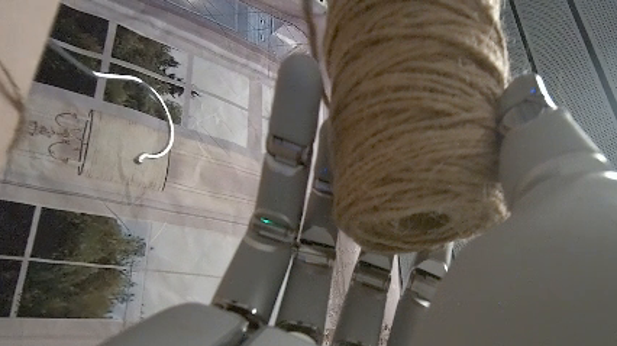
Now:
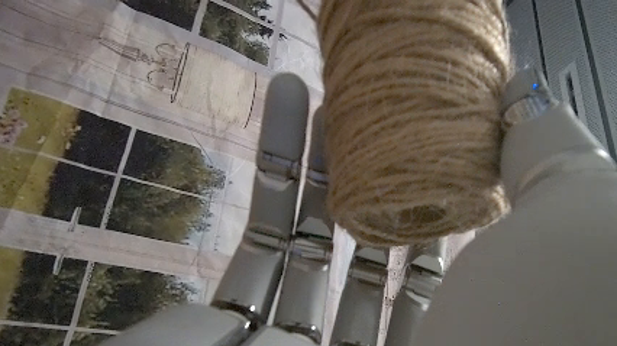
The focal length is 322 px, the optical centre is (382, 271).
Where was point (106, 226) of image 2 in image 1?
[17, 314]
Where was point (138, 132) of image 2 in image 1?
[44, 210]
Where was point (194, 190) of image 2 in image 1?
[113, 261]
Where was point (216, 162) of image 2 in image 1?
[134, 230]
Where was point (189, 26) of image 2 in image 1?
[91, 92]
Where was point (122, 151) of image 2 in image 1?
[27, 232]
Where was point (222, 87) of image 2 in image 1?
[134, 152]
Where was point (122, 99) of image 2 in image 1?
[21, 177]
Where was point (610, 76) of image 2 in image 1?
hidden
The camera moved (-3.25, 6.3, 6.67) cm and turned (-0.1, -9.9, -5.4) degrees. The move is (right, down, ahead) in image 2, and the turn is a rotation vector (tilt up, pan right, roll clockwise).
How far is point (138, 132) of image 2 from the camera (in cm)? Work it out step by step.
Same point in image 1: (44, 210)
Lens distortion: small, but non-square pixels can throw off triangulation
Depth by eye ≈ 46.1 cm
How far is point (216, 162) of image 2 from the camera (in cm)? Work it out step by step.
Same point in image 1: (134, 230)
Lens distortion: small, but non-square pixels can throw off triangulation
Depth by eye ≈ 50.2 cm
